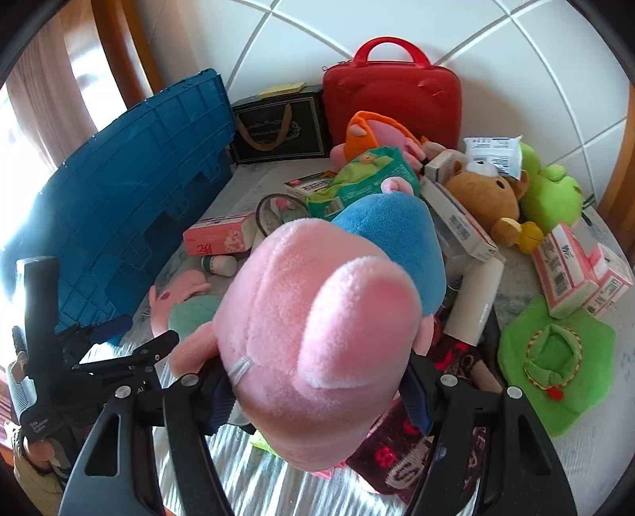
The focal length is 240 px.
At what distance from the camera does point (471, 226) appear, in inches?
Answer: 8.3
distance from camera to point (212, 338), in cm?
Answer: 8.8
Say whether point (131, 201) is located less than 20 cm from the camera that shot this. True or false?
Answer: false
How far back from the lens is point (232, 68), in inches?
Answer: 20.0
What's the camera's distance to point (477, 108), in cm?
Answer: 41.8
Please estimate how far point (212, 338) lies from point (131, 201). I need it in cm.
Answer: 35.0
